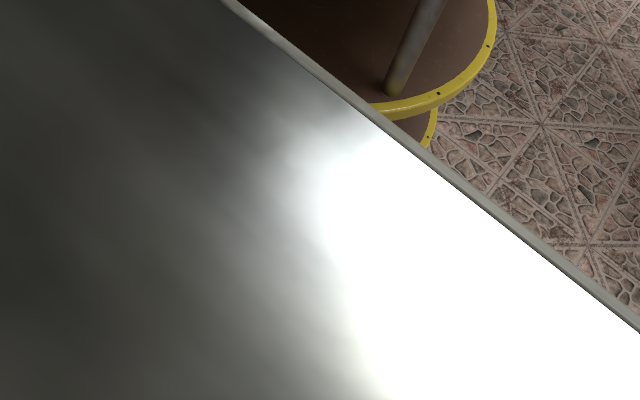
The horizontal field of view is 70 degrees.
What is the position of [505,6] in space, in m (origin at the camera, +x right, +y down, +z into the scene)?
(0.785, -0.818, 1.922)

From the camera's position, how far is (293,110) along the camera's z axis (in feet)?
0.766

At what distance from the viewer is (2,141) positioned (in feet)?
0.637

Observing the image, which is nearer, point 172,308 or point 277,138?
point 172,308

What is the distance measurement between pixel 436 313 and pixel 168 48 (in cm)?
18.7

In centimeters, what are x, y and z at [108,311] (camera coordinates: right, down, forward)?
(-7.9, 4.2, 17.0)

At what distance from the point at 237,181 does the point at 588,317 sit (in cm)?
17.2

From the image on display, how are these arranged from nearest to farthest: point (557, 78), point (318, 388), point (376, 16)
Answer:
point (318, 388) → point (376, 16) → point (557, 78)

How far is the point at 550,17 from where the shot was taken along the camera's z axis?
6.390 ft

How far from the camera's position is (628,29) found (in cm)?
202.1

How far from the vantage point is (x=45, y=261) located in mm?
174

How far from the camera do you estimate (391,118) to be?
0.601 meters

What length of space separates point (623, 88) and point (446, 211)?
200.7cm

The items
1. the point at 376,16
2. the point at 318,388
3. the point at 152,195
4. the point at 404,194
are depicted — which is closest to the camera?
the point at 318,388

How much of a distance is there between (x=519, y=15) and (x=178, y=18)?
6.607ft

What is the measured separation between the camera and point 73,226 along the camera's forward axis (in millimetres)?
183

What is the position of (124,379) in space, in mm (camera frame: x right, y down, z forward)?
(-69, 63, 160)

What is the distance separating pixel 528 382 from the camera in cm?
18.8

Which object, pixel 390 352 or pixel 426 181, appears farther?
pixel 426 181

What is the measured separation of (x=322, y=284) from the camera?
0.191 meters

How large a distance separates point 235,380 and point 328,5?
60.7 centimetres

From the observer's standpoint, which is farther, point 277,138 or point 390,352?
point 277,138

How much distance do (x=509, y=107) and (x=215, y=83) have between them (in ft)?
5.233
